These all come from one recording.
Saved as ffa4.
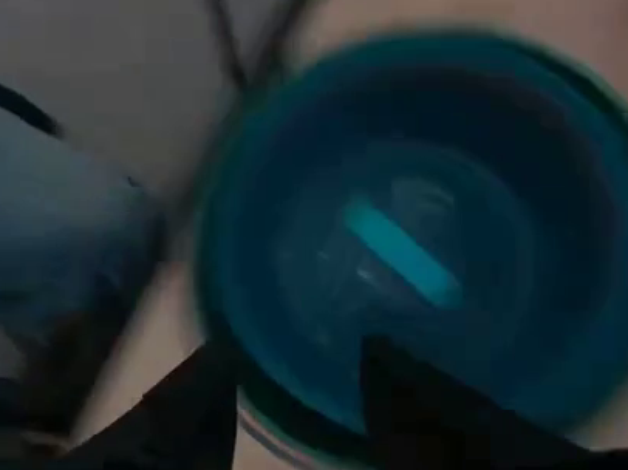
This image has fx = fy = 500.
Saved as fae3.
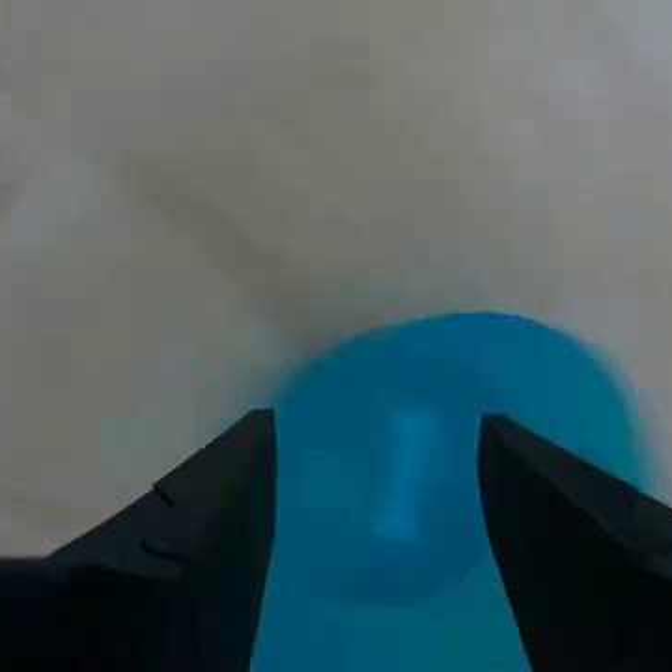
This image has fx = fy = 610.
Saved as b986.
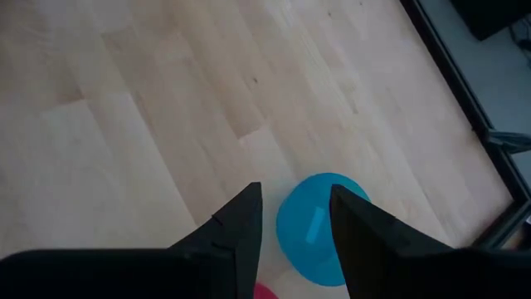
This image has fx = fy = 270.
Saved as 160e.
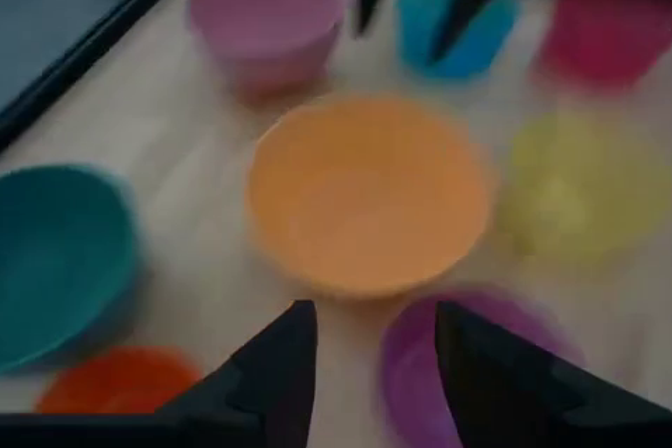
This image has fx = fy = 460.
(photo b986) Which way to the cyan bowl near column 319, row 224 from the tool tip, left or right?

Right

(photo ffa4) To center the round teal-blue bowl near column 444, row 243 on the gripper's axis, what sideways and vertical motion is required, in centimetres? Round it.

Right by 6 cm and up by 0 cm

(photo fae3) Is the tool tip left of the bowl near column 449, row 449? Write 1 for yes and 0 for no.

1

